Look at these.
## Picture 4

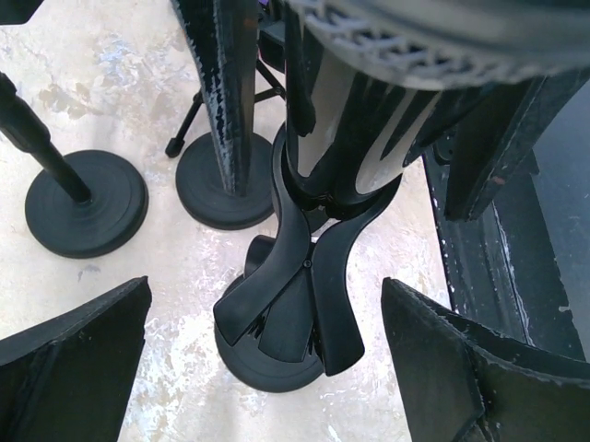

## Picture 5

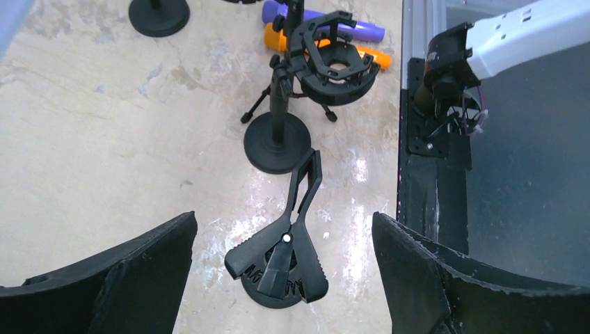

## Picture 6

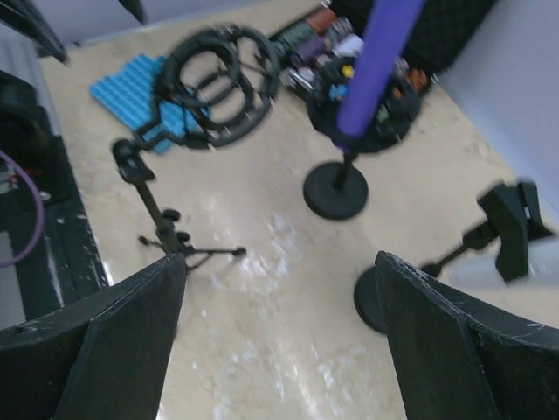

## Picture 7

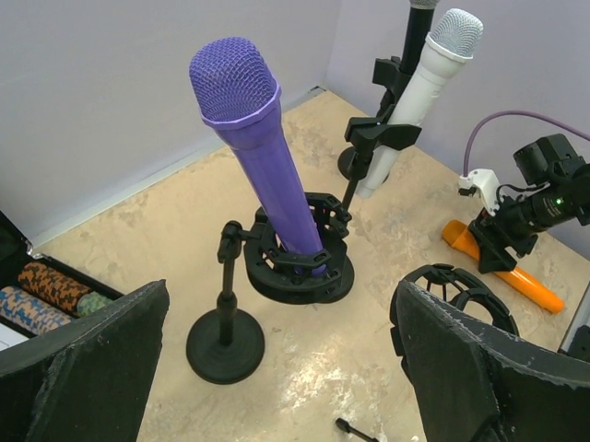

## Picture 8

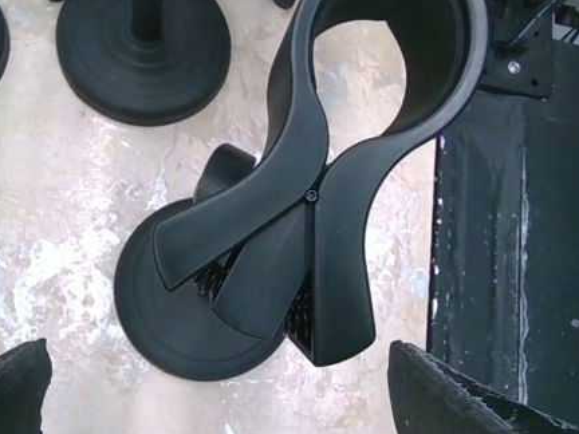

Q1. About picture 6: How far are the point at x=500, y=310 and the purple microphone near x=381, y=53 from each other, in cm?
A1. 27.7

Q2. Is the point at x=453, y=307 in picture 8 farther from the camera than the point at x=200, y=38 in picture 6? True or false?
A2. True.

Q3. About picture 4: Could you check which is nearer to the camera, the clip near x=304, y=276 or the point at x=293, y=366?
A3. clip near x=304, y=276

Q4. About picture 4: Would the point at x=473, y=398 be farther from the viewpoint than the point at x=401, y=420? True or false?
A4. False.

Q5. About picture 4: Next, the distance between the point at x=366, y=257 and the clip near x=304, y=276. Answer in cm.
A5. 25.9

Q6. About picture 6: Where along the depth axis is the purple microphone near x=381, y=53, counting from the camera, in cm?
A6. 31.8

